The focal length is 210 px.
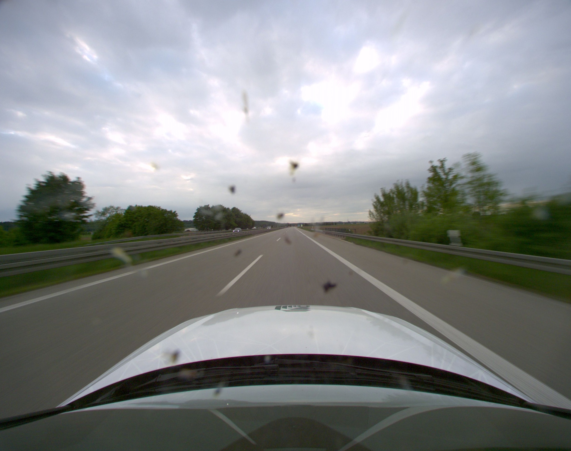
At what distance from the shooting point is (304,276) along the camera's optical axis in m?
6.47

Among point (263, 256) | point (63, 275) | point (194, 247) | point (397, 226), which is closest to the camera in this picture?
point (63, 275)

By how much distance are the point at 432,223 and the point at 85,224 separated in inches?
1608

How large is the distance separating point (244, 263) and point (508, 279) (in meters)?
8.23

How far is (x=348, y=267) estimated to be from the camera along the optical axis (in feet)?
25.3

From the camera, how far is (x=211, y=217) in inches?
2944

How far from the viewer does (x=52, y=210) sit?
83.6 feet

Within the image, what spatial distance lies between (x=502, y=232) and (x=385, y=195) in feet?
59.2

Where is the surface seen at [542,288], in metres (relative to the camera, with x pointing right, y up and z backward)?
(5.46, -1.38, -4.61)

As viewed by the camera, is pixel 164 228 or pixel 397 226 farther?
pixel 164 228

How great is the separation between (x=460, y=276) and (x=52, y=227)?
3979 cm

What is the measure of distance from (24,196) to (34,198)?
2.54 feet

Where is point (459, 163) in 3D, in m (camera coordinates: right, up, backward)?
(8.81, 3.11, -11.06)

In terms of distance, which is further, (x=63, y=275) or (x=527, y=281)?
(x=63, y=275)

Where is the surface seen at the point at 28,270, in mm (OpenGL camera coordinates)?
(-6935, -1209, -5683)

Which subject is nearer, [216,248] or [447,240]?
[447,240]

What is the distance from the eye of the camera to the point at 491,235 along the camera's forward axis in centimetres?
940

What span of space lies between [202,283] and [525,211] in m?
11.6

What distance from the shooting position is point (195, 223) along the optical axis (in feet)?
235

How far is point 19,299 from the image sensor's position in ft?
15.7

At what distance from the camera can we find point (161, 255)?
36.3 feet

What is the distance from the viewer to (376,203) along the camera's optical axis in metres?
27.4

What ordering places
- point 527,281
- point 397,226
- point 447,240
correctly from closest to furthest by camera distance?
point 527,281 < point 447,240 < point 397,226
